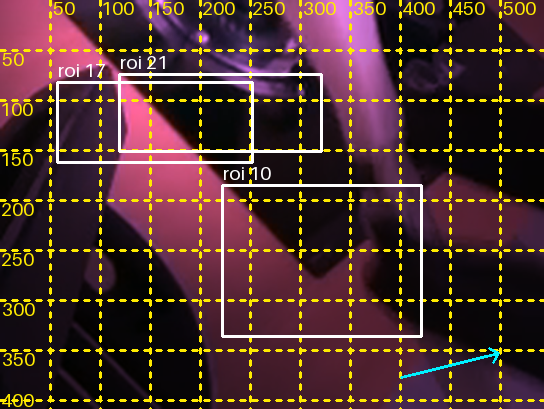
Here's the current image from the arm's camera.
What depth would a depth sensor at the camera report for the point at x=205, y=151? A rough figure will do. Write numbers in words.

twenty-six inches

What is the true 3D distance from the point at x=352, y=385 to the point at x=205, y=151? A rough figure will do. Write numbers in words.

eight inches

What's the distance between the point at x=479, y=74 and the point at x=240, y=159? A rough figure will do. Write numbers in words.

eighteen inches

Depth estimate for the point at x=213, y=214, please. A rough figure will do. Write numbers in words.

twenty-five inches

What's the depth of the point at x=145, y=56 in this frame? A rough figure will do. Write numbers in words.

twenty-seven inches

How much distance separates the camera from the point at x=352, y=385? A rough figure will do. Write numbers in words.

twenty-four inches

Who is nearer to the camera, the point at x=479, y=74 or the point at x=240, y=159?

the point at x=240, y=159

